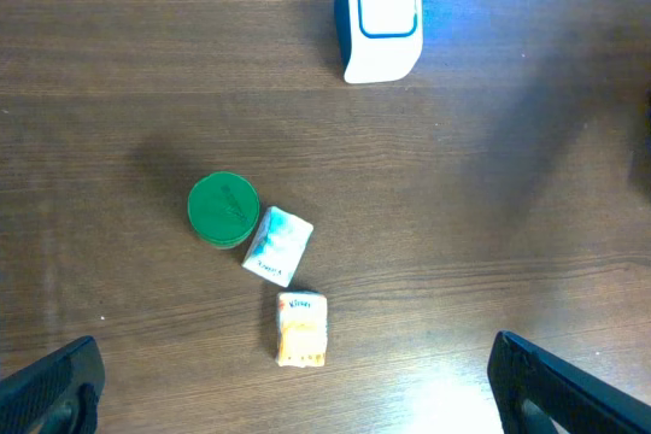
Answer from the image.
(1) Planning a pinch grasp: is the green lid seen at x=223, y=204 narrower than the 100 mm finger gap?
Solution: yes
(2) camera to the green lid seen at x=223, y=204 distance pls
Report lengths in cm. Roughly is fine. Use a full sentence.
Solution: Seen from the camera, the green lid seen at x=223, y=204 lies at a depth of 36 cm.
